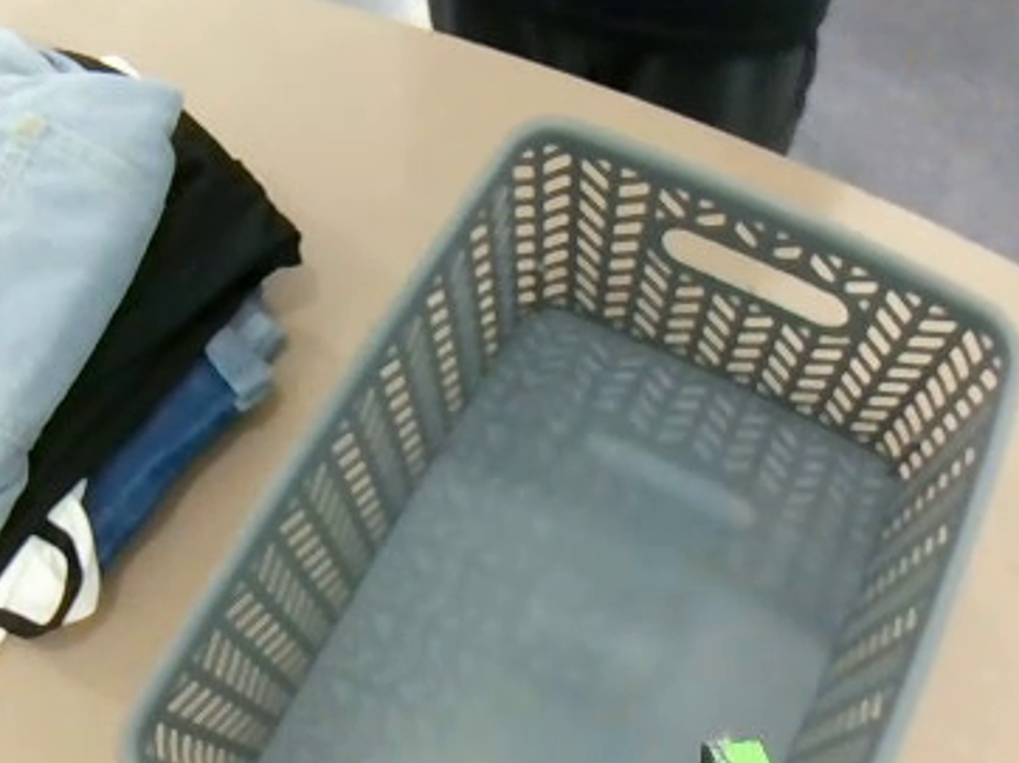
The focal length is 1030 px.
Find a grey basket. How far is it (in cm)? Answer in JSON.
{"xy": [615, 513], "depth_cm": 46.0}
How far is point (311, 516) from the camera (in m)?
0.372
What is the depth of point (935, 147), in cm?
163.2
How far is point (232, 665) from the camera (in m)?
0.364
